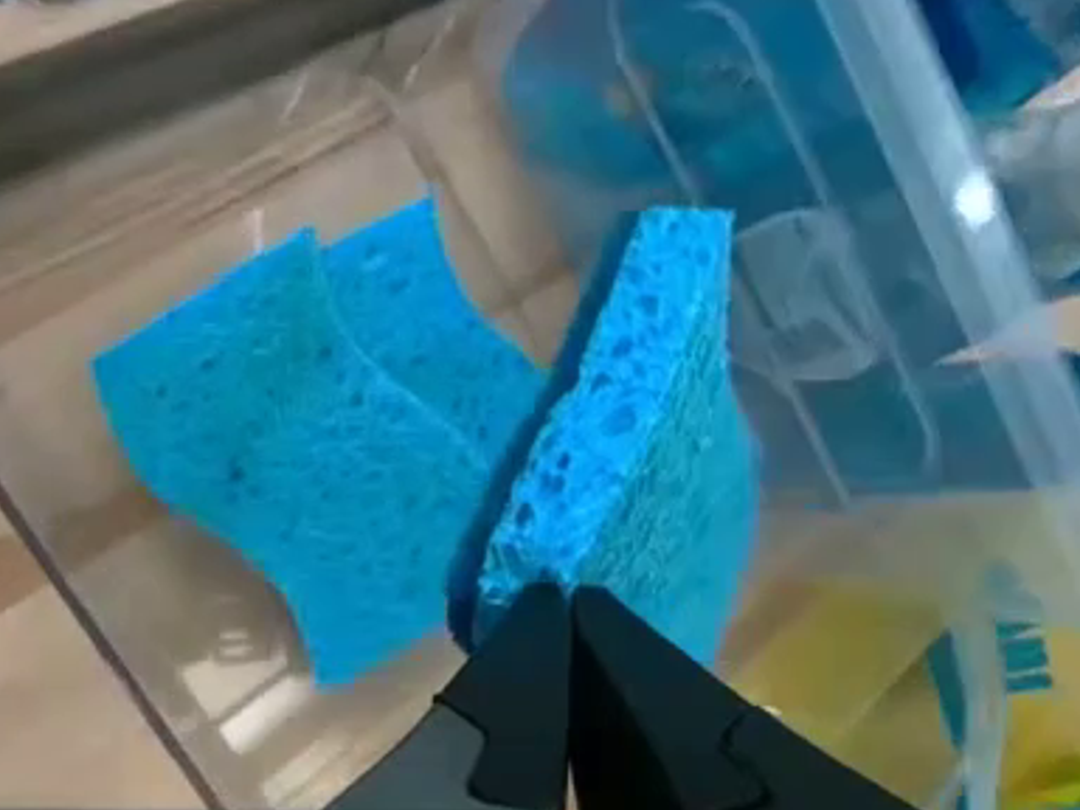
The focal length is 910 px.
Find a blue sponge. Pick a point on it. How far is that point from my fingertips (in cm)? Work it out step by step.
Where the fingertips would meet: at (581, 637), depth ≈ 11.0 cm
Blue sponge: at (293, 442), depth ≈ 22.9 cm
Ahead = object depth - fingertip depth = 22.9 - 11.0 = 11.9 cm
Right of the fingertips ≈ -6.1 cm
Down from the fingertips ≈ -2.8 cm
Straight-line distance = √(ahead² + right² + down²) = √(11.9² + (-6.1)² + (-2.8)²) = 13.7 cm
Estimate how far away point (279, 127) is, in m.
0.264
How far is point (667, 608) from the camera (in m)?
0.138
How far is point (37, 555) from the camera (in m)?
0.234
